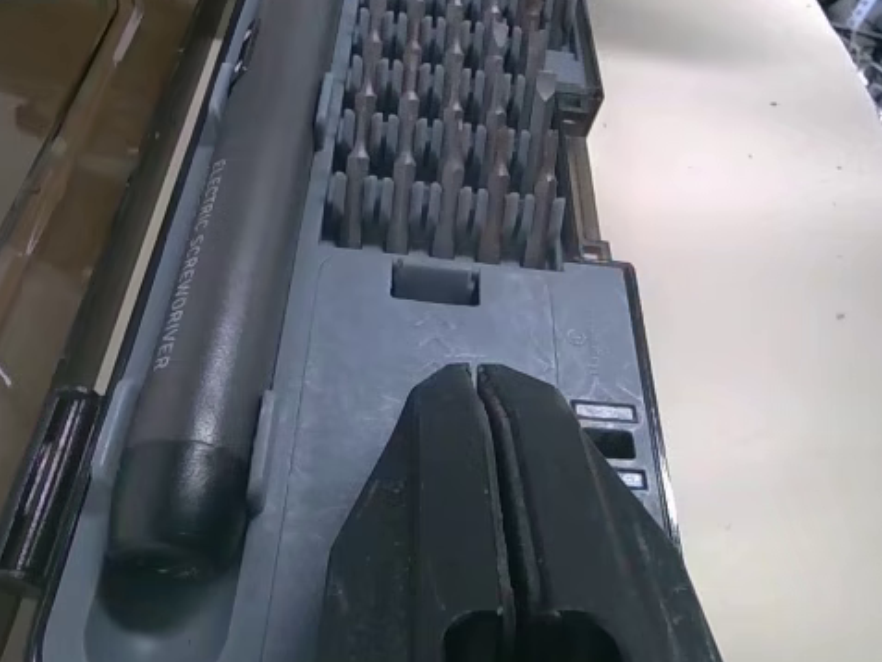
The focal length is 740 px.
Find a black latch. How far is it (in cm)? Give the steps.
Pixel: (60, 448)
Edge pixels: (15, 585), (79, 390)
Apparent size = sqrt((79 - 15)^2 + (585 - 390)^2) = 205 px
Physical size ≈ 2.8 cm
Depth = focal length * physical size / apparent size = 740 * 2.8 / 205 = 10.1 cm
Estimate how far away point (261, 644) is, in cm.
8.8
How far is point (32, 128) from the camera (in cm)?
14.3
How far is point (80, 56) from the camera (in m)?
0.157
